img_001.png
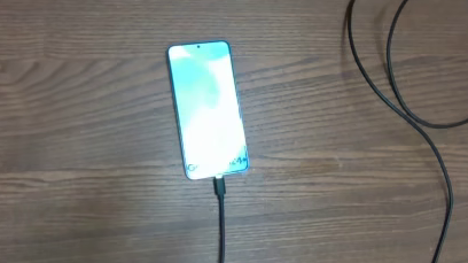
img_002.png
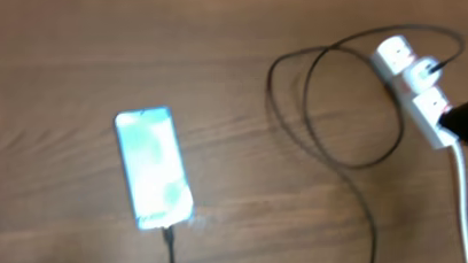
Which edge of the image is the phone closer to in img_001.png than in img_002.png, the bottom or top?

Top

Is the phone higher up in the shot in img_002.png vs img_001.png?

No

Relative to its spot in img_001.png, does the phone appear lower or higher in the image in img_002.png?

Lower

